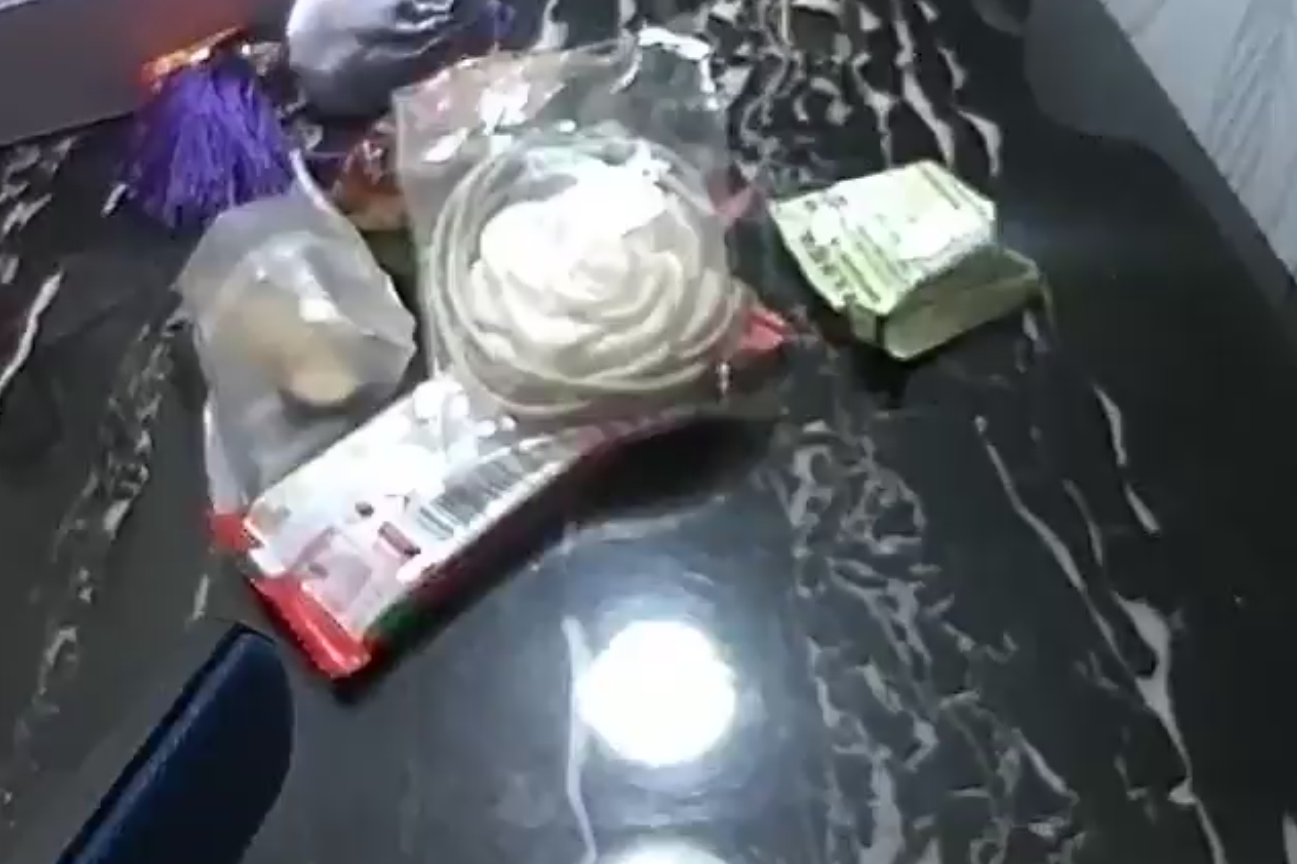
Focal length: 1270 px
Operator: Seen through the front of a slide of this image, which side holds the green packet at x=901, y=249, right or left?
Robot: right
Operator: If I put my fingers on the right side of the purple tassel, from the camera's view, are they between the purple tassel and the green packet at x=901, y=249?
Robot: yes
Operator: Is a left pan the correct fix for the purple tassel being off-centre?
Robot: yes
